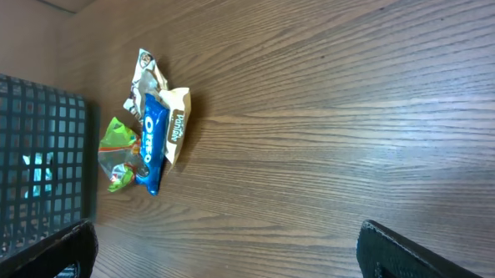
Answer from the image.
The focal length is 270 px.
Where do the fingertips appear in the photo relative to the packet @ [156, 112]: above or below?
In the photo, the fingertips are below the packet @ [156, 112].
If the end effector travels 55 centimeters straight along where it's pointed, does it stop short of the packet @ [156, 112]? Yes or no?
No
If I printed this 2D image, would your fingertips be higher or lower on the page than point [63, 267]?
The fingertips are higher in the 2D image.
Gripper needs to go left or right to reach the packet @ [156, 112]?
Left for the packet @ [156, 112].
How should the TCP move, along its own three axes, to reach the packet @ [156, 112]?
It's 12.1 centimeters left, 8.6 centimeters down and 36.8 centimeters forward in the gripper's frame.
